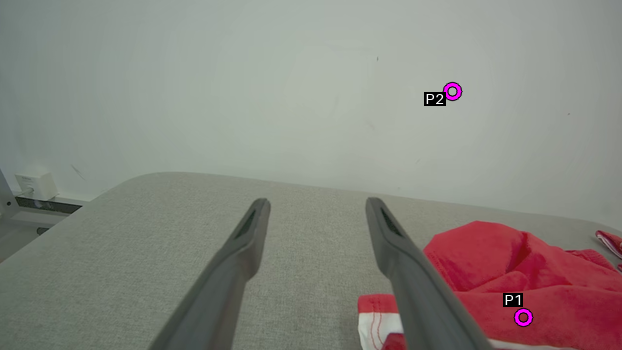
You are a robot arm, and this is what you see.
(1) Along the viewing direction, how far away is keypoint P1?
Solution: ~6.8 inches.
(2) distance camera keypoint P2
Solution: ~23.3 inches.
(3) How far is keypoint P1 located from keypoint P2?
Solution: ~22.0 inches.
